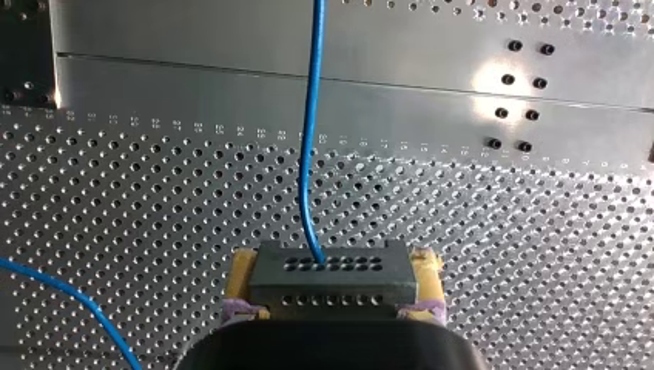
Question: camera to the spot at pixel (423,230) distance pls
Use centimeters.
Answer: approx. 48.7cm

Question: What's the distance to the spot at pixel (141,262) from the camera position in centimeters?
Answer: approx. 49.4cm

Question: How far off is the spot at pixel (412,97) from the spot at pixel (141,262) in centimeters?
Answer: approx. 32.8cm

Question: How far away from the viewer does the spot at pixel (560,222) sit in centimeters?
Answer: approx. 48.6cm

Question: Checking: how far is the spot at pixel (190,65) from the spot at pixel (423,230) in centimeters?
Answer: approx. 28.3cm

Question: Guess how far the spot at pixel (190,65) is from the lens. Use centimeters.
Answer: approx. 43.5cm

